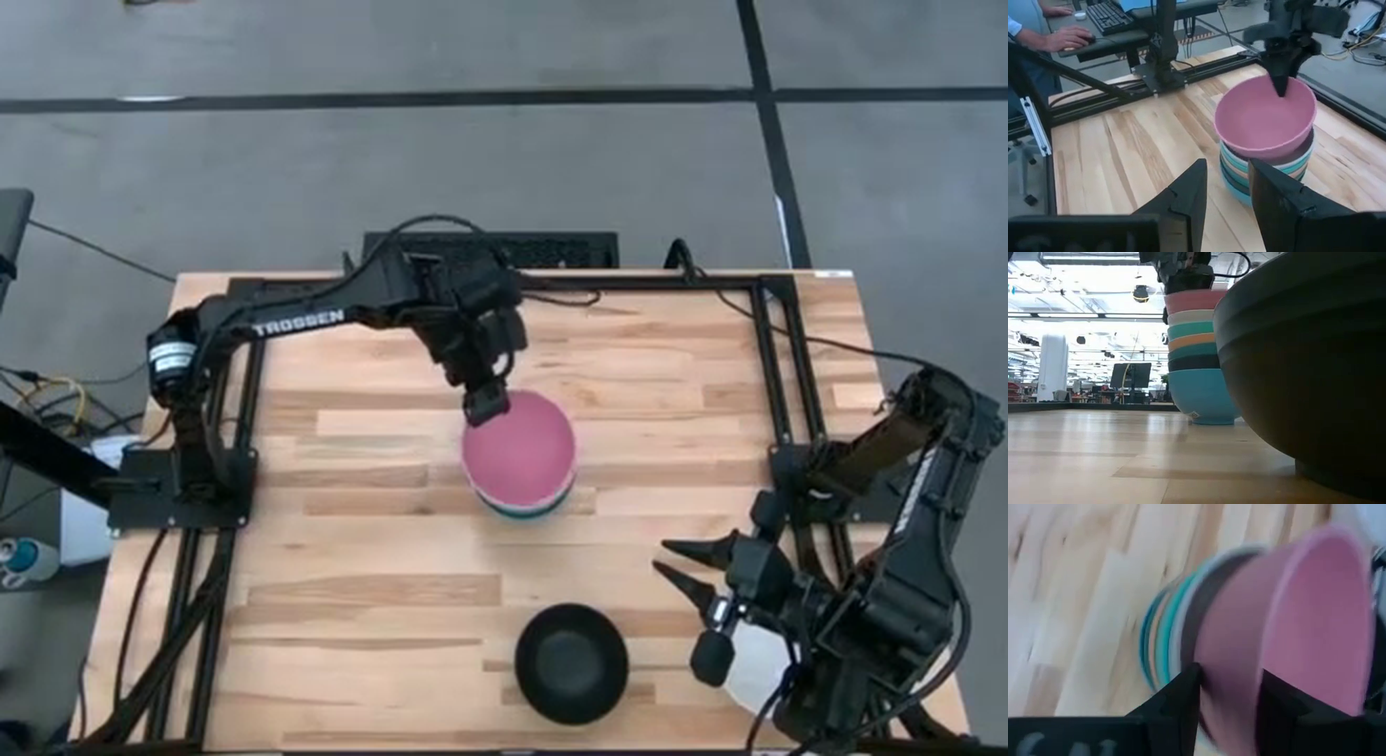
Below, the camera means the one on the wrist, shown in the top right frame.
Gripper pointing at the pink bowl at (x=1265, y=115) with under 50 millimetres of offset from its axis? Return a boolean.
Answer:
false
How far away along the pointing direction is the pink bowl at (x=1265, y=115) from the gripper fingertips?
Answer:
12 inches
